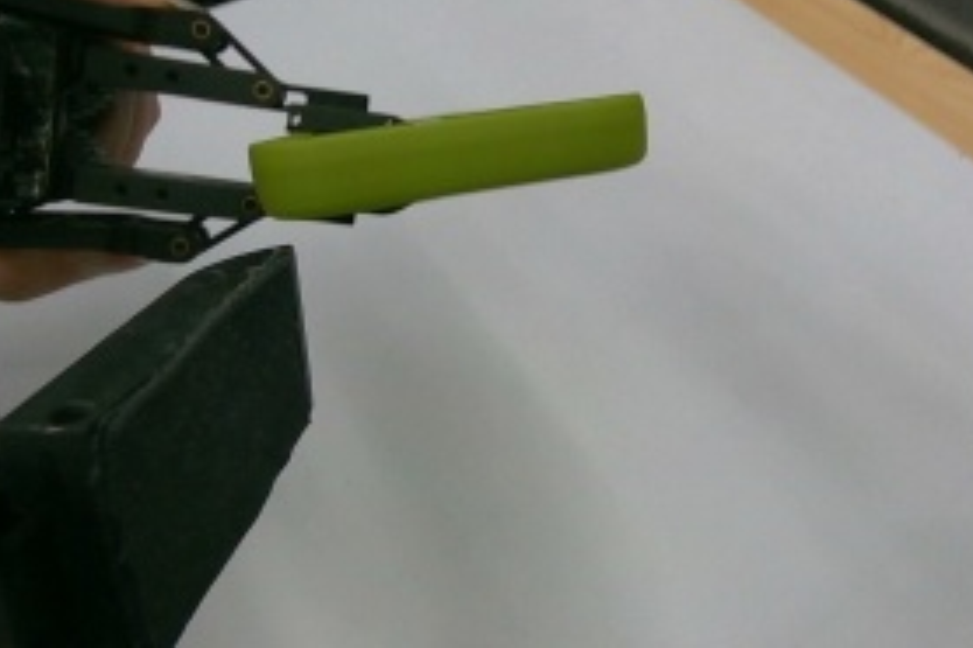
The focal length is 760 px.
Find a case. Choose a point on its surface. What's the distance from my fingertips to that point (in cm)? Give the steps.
Where the fingertips would meet: pixel (642, 271), depth ~ 11.2 cm
Case: pixel (456, 152), depth ~ 13.4 cm
Forward = object depth - fingertip depth = 13.4 - 11.2 = 2.2 cm
Right of the fingertips ~ -3.1 cm
Down from the fingertips ~ -2.0 cm
Total distance = sqrt(forward**2 + right**2 + down**2) = sqrt(2.2**2 + (-3.1)**2 + (-2.0)**2) = 4.3 cm
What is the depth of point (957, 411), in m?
0.351
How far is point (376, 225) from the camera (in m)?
0.418
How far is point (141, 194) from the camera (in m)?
0.207
